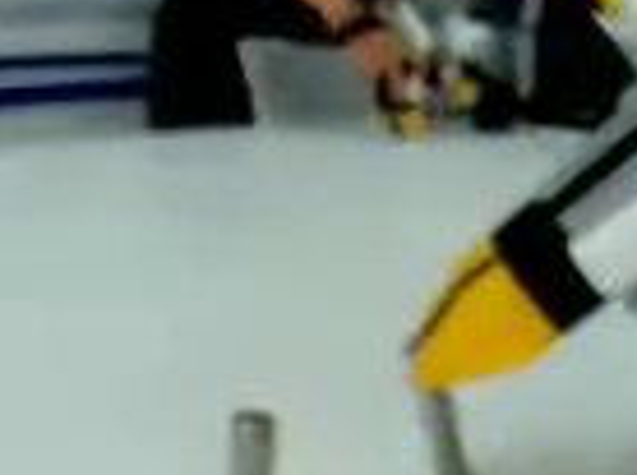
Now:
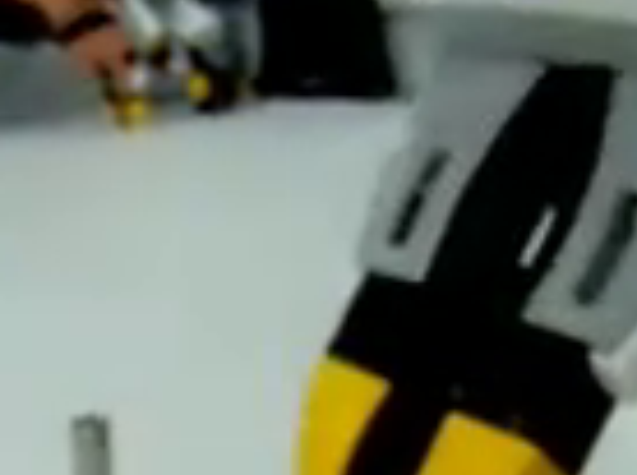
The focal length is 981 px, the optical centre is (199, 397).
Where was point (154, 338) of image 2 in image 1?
hidden
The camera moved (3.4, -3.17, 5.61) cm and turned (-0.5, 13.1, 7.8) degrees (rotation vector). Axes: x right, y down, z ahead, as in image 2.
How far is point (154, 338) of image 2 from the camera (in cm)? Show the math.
Match in image 1: hidden, so can't triangulate
Depth ≈ 50.8 cm
